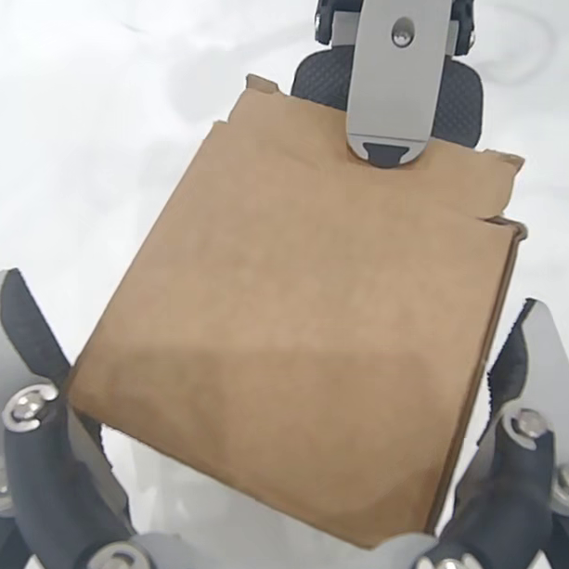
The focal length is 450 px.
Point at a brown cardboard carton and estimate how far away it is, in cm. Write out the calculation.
Position in the image: (297, 330)
Opposite edges: (137, 256), (482, 365)
Span in the image = sqrt((482 - 137)**2 + (365 - 256)**2) = 362 px
Physical span ~ 8.3 cm
Depth = focal length * physical span / span in the image = 450 * 8.3 / 362 = 10.3 cm
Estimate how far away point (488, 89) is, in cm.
23.4
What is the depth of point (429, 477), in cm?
8.7
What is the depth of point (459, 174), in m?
0.110
